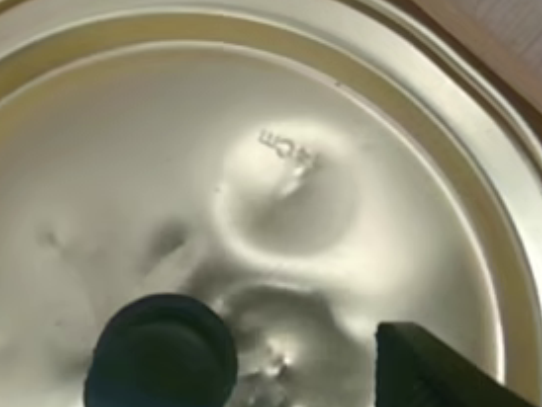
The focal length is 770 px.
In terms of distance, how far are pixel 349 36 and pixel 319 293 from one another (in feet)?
0.173

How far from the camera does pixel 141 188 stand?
0.519 ft

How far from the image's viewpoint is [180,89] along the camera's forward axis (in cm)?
16.1

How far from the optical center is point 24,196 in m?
0.159

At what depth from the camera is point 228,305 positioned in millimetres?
154

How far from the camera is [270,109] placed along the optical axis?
16.1 centimetres

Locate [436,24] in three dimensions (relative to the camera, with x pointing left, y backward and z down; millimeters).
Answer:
(-44, -207, -48)

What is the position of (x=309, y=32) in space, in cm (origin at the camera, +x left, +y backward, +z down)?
(-0.8, -15.8, -3.5)

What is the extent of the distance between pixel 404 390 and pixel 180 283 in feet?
0.194

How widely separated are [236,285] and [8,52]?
0.067 meters

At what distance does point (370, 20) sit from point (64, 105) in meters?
0.066

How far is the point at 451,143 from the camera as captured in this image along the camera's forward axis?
0.520 ft

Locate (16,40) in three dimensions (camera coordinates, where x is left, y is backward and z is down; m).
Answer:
(0.053, -0.155, -0.034)

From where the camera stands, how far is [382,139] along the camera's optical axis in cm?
16.0

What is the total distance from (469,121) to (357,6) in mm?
33

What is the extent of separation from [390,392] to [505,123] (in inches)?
2.64

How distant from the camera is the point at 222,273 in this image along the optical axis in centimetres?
15.5

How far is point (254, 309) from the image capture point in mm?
155
